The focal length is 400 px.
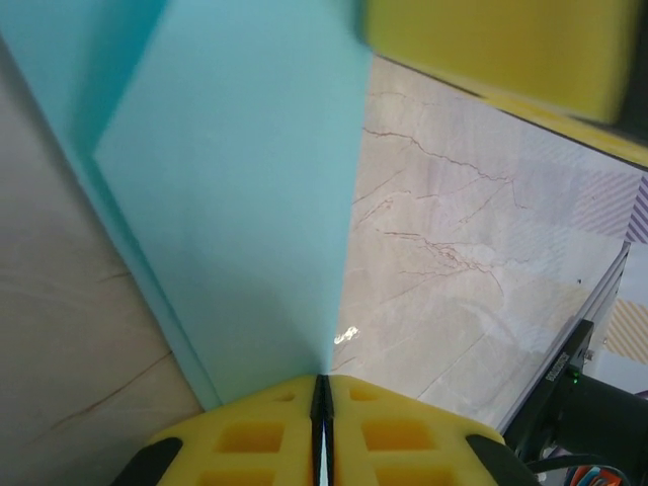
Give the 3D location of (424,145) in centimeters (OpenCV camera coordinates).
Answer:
(2.8, -2.6, 10.4)

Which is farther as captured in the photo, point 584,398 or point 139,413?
point 584,398

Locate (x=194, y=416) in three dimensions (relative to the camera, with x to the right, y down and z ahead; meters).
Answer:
(-0.022, 0.031, 0.071)

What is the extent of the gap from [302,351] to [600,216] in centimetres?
32.9

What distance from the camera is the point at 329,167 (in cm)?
8.0

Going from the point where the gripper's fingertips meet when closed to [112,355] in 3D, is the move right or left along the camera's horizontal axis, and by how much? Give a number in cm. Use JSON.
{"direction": "left", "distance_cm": 3.1}

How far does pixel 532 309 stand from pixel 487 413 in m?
0.065

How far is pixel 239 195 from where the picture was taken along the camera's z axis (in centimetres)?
6.6

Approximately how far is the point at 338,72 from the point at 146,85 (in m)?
0.037

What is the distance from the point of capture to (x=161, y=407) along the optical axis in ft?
0.217

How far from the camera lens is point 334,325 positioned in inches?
3.75

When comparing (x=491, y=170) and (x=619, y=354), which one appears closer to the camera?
(x=491, y=170)

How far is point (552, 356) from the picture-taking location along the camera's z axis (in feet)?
1.047

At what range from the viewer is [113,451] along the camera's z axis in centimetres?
6.2

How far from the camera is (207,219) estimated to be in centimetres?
6.3

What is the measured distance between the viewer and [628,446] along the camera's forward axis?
0.276 meters

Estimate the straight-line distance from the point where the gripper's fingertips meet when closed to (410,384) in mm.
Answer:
53

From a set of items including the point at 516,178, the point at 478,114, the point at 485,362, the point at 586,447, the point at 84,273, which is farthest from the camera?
the point at 586,447

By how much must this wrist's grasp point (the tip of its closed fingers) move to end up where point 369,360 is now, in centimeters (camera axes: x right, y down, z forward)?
(1.3, -0.3, 1.8)

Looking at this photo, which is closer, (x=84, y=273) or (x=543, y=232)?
(x=84, y=273)

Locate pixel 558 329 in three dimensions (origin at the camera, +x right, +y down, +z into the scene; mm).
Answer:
(187, 66, 306)

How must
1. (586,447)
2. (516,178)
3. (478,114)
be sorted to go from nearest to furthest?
(478,114) < (516,178) < (586,447)

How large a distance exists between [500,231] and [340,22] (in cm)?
11.7

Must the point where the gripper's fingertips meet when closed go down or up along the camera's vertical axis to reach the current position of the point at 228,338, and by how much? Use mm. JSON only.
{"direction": "up", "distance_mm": 18}

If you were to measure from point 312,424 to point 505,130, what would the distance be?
0.120 meters

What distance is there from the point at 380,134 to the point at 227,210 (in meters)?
0.042

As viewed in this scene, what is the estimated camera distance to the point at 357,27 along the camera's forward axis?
0.076 meters
